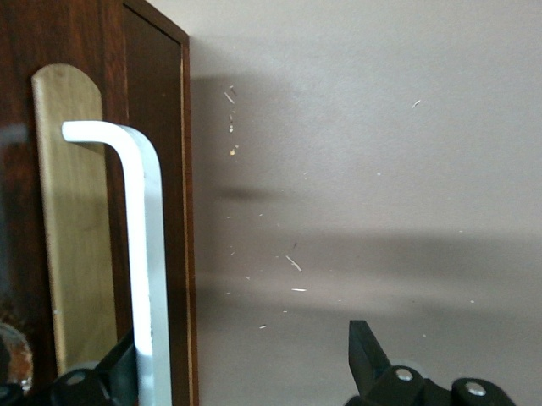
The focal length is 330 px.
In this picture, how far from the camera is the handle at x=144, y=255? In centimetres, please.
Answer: 11.7 cm
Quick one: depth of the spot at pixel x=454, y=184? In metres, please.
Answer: 0.232 m
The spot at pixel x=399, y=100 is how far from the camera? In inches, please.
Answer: 9.2 in
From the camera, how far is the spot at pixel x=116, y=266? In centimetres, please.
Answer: 14.9 cm
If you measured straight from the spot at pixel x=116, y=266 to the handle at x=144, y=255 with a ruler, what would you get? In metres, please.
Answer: 0.043 m
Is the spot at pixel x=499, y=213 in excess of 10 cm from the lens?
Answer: yes
